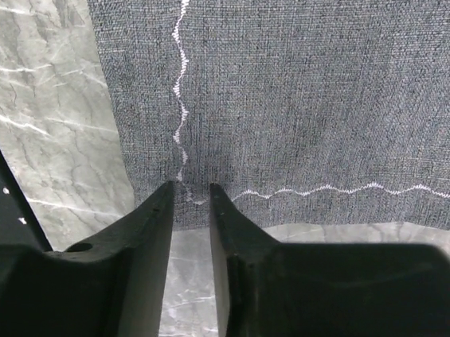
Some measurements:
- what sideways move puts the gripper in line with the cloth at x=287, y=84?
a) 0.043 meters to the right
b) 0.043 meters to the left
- a
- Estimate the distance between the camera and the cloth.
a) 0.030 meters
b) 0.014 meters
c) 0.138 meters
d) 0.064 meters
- c
